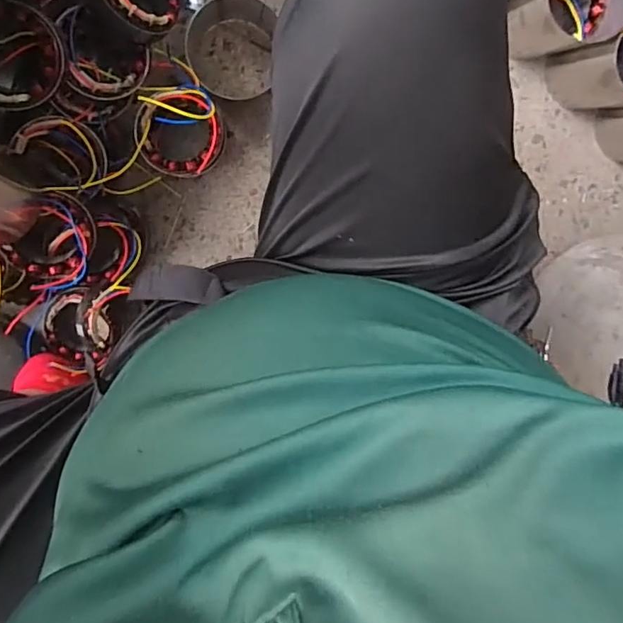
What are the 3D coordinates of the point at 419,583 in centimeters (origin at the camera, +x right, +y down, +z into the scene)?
(3.7, 9.2, 21.3)

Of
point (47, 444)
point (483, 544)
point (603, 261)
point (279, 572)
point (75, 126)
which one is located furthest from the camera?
point (603, 261)

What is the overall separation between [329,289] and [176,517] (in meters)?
0.160

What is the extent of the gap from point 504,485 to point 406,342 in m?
0.114

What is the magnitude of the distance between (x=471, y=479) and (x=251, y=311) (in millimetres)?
168

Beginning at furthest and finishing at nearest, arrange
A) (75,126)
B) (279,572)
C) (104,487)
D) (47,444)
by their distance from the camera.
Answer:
(75,126), (47,444), (104,487), (279,572)

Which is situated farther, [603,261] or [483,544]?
[603,261]

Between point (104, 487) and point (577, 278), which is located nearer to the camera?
point (104, 487)

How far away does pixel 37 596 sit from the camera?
0.278 m

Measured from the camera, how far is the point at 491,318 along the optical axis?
423 mm

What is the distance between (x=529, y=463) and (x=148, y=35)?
61.9 centimetres

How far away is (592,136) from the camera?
84.1 cm

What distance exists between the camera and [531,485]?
0.229 metres

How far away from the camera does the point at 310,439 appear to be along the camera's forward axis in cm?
27.9

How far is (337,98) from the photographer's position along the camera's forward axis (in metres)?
0.330

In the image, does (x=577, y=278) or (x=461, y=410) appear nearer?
(x=461, y=410)

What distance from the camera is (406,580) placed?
21.5 cm

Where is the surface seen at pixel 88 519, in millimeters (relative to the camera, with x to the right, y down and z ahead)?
(-125, 110, 313)

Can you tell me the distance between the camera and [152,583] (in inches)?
11.06

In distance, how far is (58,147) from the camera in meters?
0.640

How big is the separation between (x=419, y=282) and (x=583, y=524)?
21.9cm

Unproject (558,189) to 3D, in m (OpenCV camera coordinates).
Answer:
(0.398, -0.208, 0.858)

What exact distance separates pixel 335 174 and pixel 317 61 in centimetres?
8.0
